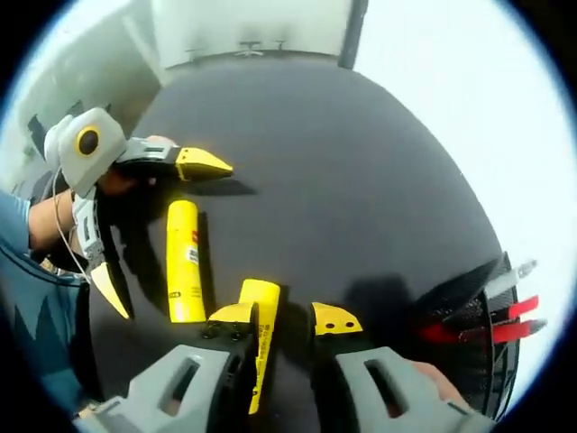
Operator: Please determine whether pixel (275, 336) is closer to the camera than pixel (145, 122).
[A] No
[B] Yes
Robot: [B]
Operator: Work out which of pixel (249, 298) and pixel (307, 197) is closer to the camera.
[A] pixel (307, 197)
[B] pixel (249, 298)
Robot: [B]
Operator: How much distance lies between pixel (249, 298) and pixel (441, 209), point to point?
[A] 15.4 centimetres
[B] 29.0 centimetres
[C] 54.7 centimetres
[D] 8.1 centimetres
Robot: [B]
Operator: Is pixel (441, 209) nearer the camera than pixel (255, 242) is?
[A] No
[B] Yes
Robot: [A]
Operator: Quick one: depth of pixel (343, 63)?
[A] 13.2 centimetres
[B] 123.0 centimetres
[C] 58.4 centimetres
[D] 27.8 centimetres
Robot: [C]
